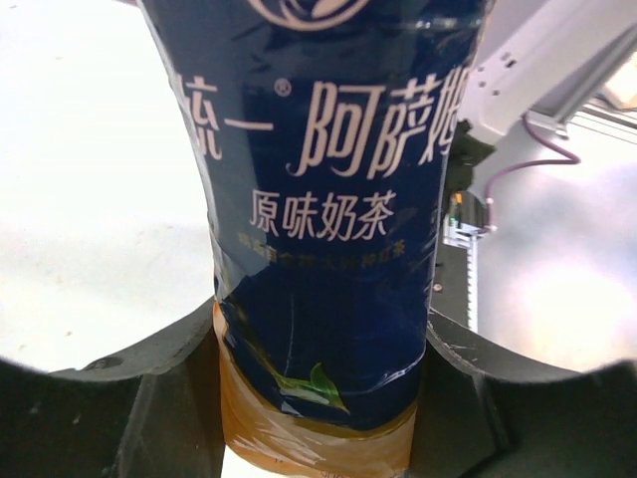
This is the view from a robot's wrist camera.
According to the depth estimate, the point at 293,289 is 2.8 inches from the camera.
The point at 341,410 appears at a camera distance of 3.3 inches.
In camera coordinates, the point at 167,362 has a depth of 3.0 inches.
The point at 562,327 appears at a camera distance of 18.6 inches.
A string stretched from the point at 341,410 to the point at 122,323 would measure 13.9 inches.
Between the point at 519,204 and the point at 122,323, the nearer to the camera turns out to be the point at 122,323.
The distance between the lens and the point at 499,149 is 24.6 inches.
